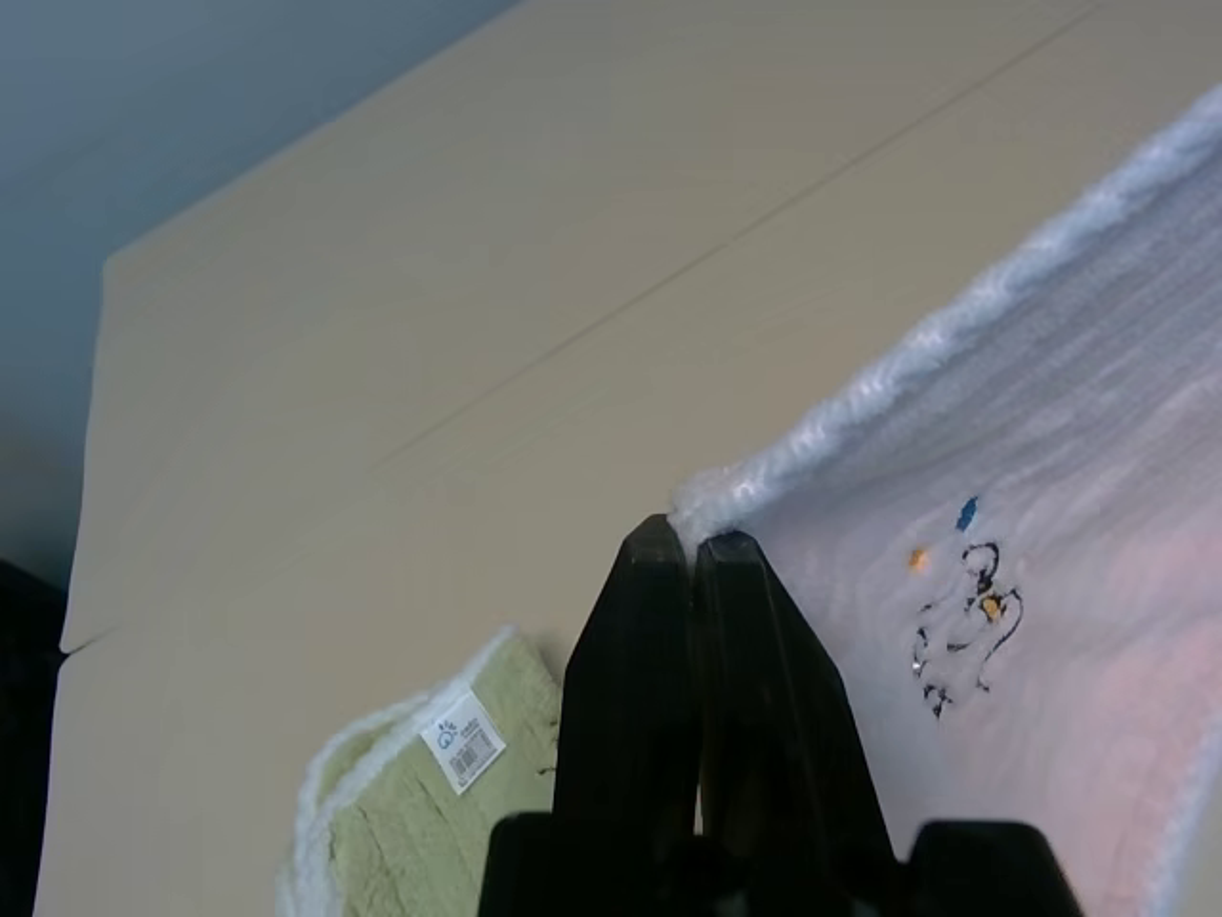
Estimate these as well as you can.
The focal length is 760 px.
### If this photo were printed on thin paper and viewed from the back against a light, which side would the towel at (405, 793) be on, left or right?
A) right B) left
A)

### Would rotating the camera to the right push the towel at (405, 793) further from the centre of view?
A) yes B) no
A)

